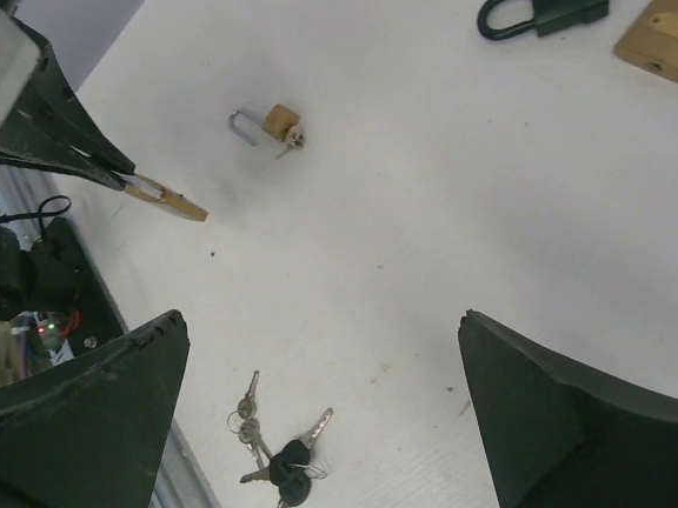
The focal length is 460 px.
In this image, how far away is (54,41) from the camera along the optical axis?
63.2 centimetres

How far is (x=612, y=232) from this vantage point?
0.315 meters

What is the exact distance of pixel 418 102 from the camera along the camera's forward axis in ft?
1.298

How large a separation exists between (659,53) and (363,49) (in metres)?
0.232

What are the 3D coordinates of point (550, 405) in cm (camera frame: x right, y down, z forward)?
(4.2, 3.0, 9.0)

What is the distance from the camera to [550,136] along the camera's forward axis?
0.344 metres

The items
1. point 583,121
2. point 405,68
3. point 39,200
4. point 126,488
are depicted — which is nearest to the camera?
point 126,488

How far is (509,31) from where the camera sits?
14.20 inches

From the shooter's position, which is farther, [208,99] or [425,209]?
[208,99]

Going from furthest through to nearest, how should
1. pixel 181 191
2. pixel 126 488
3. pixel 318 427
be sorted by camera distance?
pixel 181 191 > pixel 318 427 > pixel 126 488

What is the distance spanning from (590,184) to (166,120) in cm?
43.9

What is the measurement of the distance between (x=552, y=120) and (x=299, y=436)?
1.056 feet

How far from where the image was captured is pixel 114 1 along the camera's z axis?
2.113 feet

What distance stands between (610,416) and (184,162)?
1.629ft

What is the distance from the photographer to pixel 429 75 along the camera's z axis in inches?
15.60

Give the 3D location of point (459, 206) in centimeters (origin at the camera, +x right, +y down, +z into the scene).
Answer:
(9.5, -3.7, 36.4)

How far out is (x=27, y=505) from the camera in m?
0.068

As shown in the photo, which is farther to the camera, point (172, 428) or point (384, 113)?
point (172, 428)

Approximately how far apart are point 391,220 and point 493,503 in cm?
22.3

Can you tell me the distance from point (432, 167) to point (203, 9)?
35.5 centimetres

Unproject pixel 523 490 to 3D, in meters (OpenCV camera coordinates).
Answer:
(0.041, 0.053, 0.102)

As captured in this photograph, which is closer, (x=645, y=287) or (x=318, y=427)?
(x=645, y=287)

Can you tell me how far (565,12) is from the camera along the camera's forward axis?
13.16 inches
